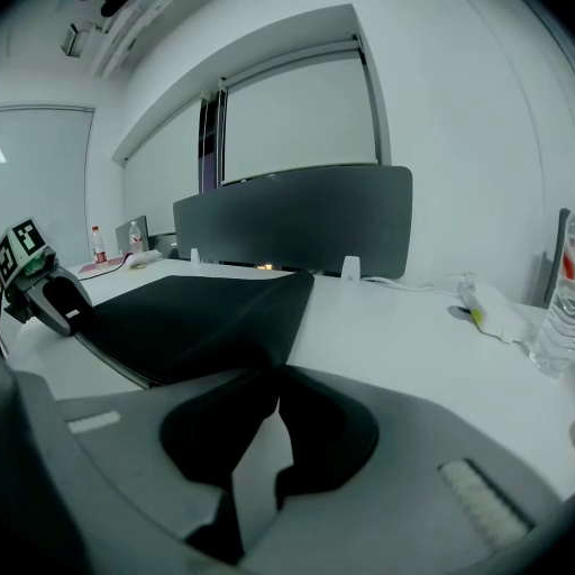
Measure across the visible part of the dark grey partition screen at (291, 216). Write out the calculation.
Physical size ≈ 23.8 cm
Opposite edges: (288, 268), (295, 170)
Apparent size = √((295 - 288)² + (268 - 170)²) = 98 px
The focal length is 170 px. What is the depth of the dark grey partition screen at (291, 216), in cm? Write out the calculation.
Distance = focal length · physical size / apparent size = 170 · 23.8 / 98 = 41.3 cm
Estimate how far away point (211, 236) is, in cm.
53.6
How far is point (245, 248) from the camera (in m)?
0.483
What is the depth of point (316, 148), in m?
0.517
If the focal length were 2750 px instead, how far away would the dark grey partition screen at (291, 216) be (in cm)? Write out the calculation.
Distance = focal length · physical size / apparent size = 2750 · 23.8 / 98 = 667.9 cm
